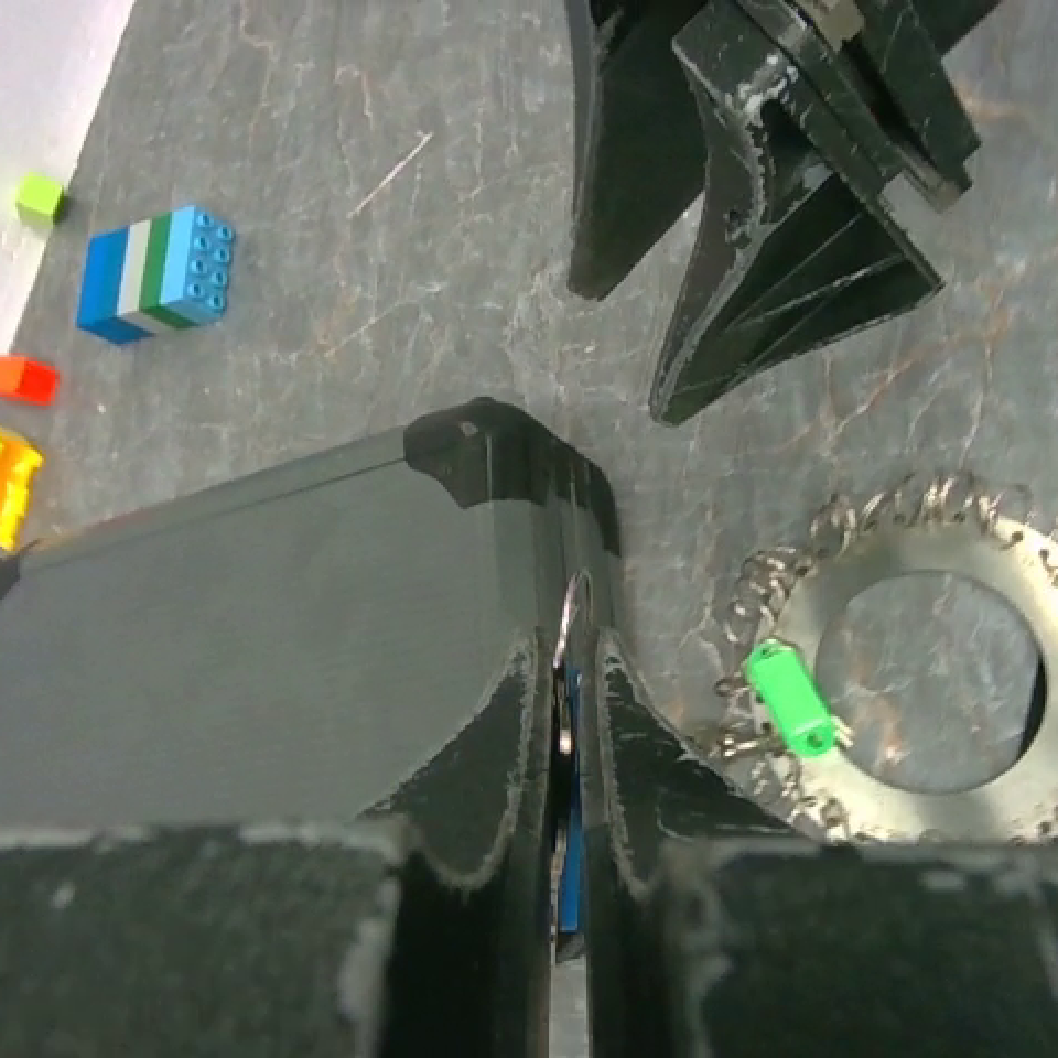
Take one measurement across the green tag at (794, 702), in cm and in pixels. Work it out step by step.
Real size ~ 5.0 cm
Opposite edges: (759, 643), (825, 753)
Size in pixels = sqrt((825 - 759)**2 + (753 - 643)**2) = 128 px
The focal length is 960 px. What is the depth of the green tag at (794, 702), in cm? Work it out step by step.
Distance from the camera = focal length * real size / size in pixels = 960 * 5.0 / 128 = 37.5 cm
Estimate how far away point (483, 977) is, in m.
0.050
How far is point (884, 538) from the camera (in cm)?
38.9
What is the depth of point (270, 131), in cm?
61.8
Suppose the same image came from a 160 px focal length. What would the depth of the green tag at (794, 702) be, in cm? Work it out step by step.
Distance from the camera = focal length * real size / size in pixels = 160 * 5.0 / 128 = 6.2 cm
